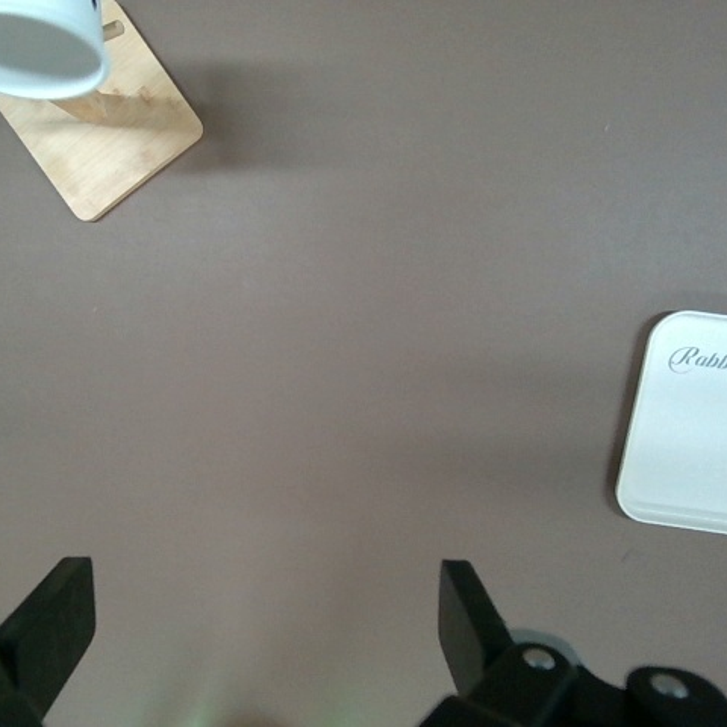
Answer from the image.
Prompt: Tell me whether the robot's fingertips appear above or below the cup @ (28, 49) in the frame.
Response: below

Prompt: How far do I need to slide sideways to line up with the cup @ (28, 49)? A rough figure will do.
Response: 15 cm left

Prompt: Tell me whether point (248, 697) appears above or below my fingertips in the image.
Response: below

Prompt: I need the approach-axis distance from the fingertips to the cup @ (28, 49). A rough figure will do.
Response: ~19 cm

